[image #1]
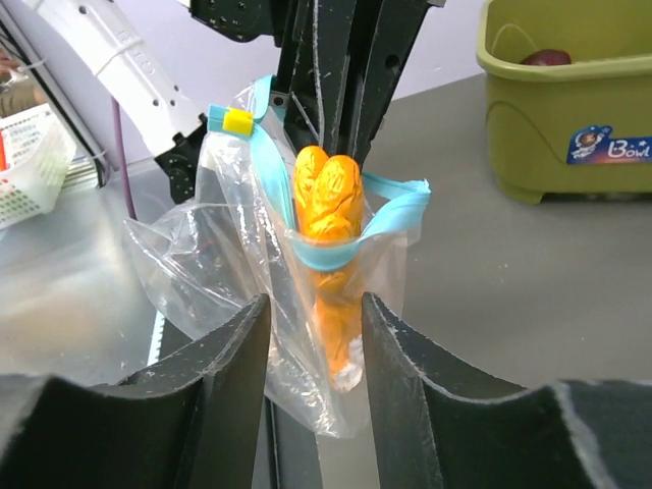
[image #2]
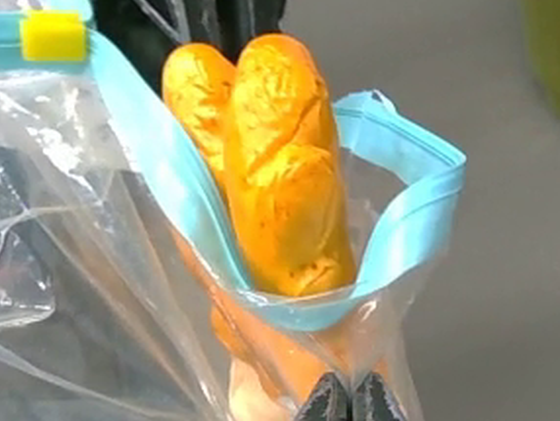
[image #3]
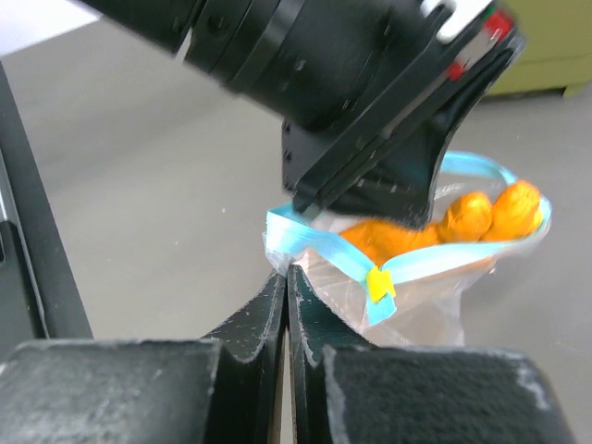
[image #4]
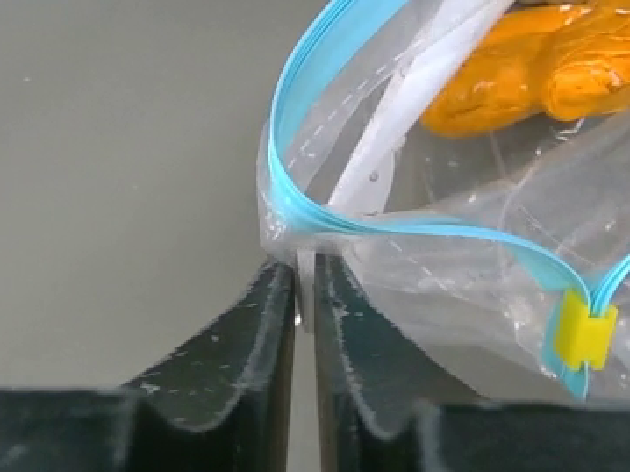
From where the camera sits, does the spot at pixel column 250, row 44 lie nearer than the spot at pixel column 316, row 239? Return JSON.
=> {"answer": false}
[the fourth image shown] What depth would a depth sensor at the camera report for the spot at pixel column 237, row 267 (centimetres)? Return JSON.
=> {"answer_cm": 22.8}
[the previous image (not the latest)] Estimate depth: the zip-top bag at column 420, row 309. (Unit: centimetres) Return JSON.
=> {"answer_cm": 28.3}
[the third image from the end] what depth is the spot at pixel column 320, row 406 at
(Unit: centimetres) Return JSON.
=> {"answer_cm": 12.4}
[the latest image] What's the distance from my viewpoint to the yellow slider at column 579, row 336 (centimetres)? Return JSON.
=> {"answer_cm": 13.9}
